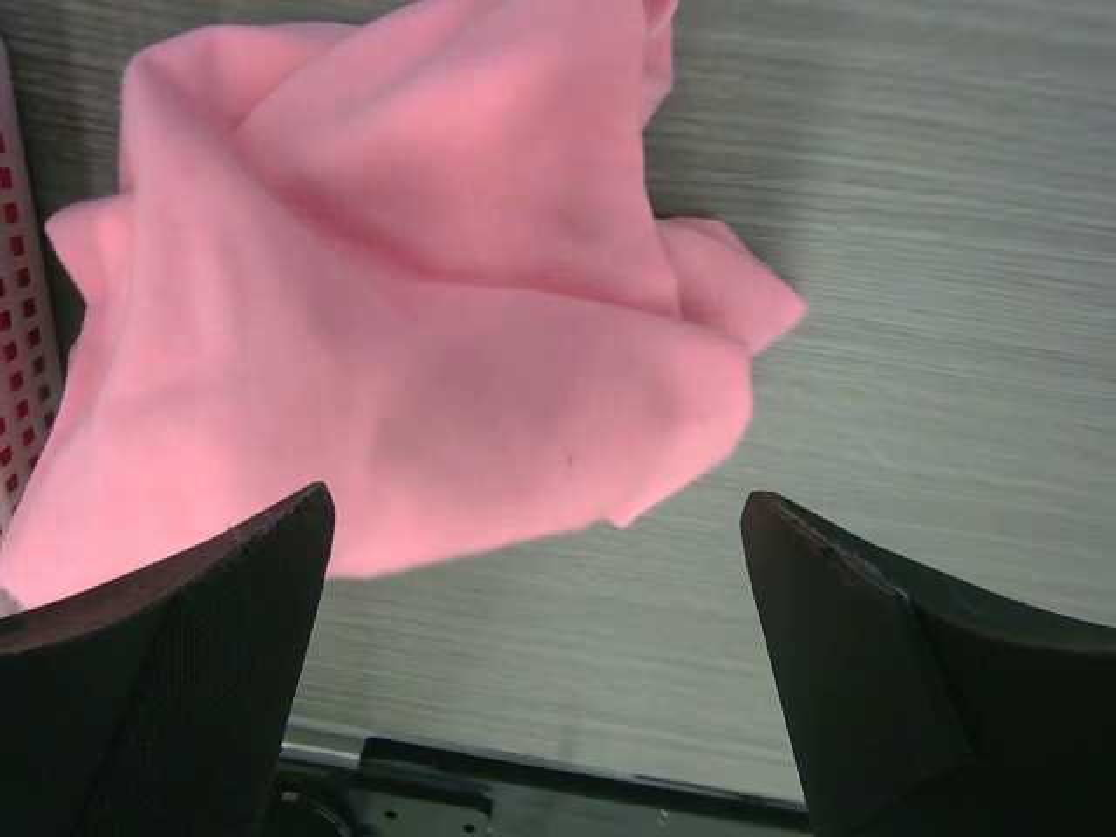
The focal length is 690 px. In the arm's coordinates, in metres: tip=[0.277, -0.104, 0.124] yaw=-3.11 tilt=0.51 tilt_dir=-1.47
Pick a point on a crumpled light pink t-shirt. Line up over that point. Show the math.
Crumpled light pink t-shirt: pixel (400, 332)
Where the gripper would land: (551, 438)
Offset right in the image ≈ -0.040 m
Offset up in the image ≈ 0.028 m
Image right, in the arm's axes = (cos(yaw), sin(yaw)) = (cos(-3.11), sin(-3.11)) = (-1.000, -0.032)
Image up, in the arm's axes = (-sin(yaw), cos(yaw)) = (0.032, -1.000)
Move = offset right · image right + offset up · image up = -0.040 · (-1.000, -0.032) + 0.028 · (0.032, -1.000) = (0.041, -0.027) m
New position = tip + move = (0.277, -0.104) + (0.041, -0.027) = (0.318, -0.131) m
Length of the move = √(0.041² + (-0.027)²) = 0.049 m
Lined up to begin with (within 0.02 m)? 0.049 ≥ 0.02, so no
